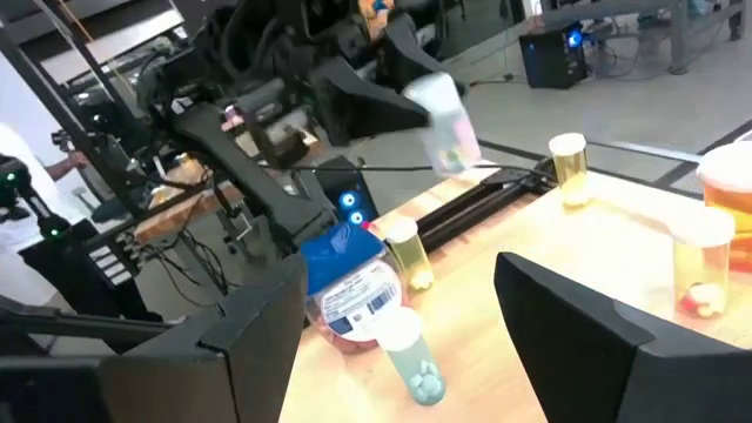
The up/down move of the end effector in its own frame that lines it up with the white cap near (724, 172) is 0.1 cm up.
The fingertips would draw level with the white cap near (724, 172) after a forward move of 10.6 cm.
Measured sideways from the fingers, the position of the white cap near (724, 172) is 18.3 cm right.
